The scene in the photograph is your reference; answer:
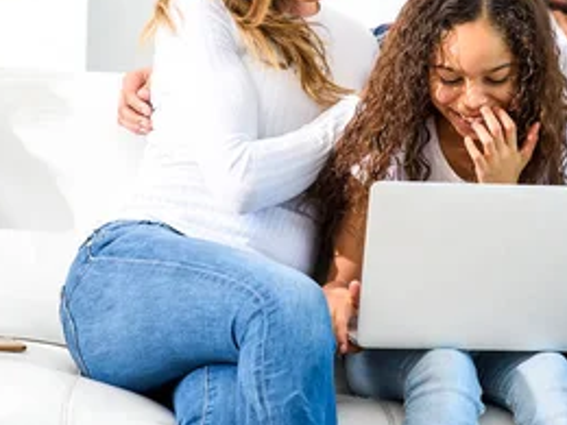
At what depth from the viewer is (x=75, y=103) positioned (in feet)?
7.89

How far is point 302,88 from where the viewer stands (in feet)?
6.76

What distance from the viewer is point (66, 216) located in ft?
7.68

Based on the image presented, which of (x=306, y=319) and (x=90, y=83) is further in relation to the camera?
(x=90, y=83)

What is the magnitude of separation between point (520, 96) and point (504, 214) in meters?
0.27

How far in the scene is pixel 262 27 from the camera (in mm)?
2058

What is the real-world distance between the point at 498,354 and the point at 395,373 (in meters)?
0.14

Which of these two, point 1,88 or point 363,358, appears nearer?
point 363,358

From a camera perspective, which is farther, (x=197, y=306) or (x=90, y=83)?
(x=90, y=83)

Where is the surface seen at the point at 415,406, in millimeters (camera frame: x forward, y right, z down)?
(1846, 168, 247)

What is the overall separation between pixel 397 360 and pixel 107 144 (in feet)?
2.23

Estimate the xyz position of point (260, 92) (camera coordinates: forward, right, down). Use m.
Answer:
(2.04, -0.03, -0.17)

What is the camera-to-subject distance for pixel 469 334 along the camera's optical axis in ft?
6.10

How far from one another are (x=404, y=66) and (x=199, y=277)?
1.40ft

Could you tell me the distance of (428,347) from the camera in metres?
1.88

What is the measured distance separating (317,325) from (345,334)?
0.63 ft

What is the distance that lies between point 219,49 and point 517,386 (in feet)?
2.01

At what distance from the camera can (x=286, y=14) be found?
212cm

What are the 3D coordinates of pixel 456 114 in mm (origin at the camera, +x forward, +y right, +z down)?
(2001, 243, -138)

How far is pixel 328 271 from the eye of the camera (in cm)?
213

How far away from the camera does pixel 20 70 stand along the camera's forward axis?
2455 mm
